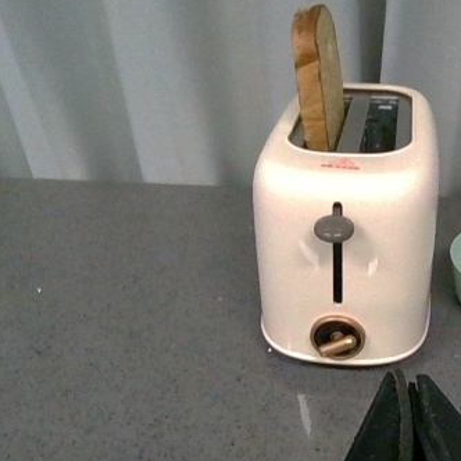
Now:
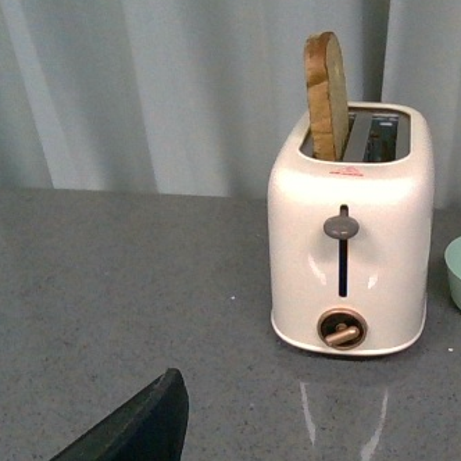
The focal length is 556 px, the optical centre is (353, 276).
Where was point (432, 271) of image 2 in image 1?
[436, 267]
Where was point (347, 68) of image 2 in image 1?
[343, 46]
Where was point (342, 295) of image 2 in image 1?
[337, 301]
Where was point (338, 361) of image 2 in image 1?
[333, 371]
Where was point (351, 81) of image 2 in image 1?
[348, 60]
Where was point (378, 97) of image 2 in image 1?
[376, 78]
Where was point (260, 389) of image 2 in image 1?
[248, 404]
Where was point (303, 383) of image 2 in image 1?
[295, 397]
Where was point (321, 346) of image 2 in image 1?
[315, 356]
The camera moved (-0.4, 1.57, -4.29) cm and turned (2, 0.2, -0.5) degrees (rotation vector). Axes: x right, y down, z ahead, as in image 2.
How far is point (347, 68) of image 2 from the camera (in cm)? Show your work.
In image 1: (343, 46)
Lens distortion: small
Without the rotation = (343, 46) rotated by (-2, -0.2, 0.5) degrees = (343, 68)
Parallax in x = 343 − 347 = -4 px, too small to triangulate
Depth by eye ≈ 63.2 cm
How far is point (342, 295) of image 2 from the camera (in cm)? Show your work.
In image 1: (337, 301)
Lens distortion: small
Without the rotation = (337, 301) rotated by (-2, -0.2, 0.5) degrees = (335, 320)
Parallax in y = 320 − 295 = 25 px
Pixels from centre = 320 − 276 = 44 px
Depth = (focal length × move down − pixels from centre × move ahead) / parallax = (556 × 1.57 − 44 × (-4.29)) / 25 = (872.92 − (-188.76)) / 25 = 1061.68 / 25 = 42.5 cm
